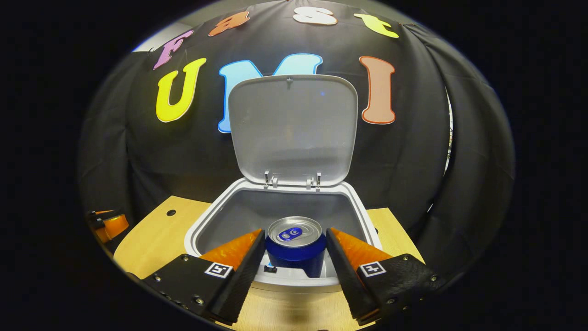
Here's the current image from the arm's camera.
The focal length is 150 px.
The spot at pixel (387, 110) is at a depth of 15.4 inches.
The range from the camera to the spot at pixel (320, 149) is 8.6 inches.
Checking the spot at pixel (378, 223) against the spot at pixel (242, 145), the farther from the camera turns out to be the spot at pixel (378, 223).
When the spot at pixel (338, 69) and the spot at pixel (285, 204) are compared by distance to the camera, the closer is the spot at pixel (285, 204).
The range from the camera to the spot at pixel (250, 89) is 6.8 inches.
The distance of the spot at pixel (378, 223) from the spot at pixel (250, 89) is about 24.0 inches.
The straight-line distance between the spot at pixel (285, 204) and the spot at pixel (320, 149) is 5.3 inches.
